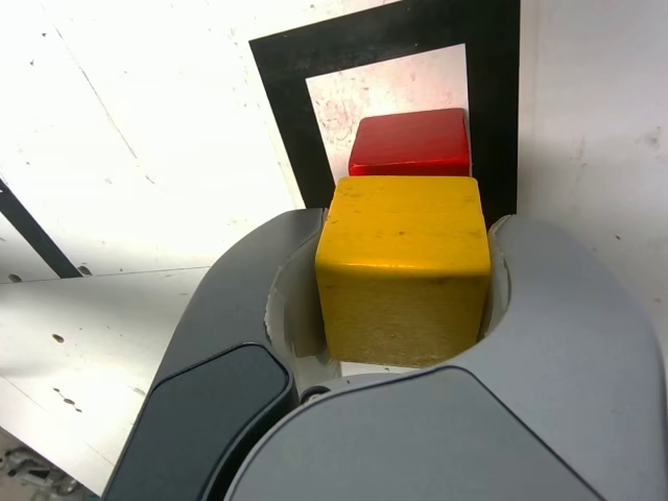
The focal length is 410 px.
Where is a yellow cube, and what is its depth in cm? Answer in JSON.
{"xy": [402, 258], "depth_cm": 9.4}
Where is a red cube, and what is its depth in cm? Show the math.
Pixel: (421, 143)
Endpoints: (355, 142), (468, 142)
Size in the image = 468 - 355 = 113 px
Real size ≈ 4.0 cm
Depth = focal length * real size / size in the image = 410 * 4.0 / 113 = 14.5 cm
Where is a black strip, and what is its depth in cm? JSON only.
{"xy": [409, 26], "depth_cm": 14.5}
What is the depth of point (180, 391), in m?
0.07
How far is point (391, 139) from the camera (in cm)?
14.8
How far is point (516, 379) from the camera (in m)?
0.06
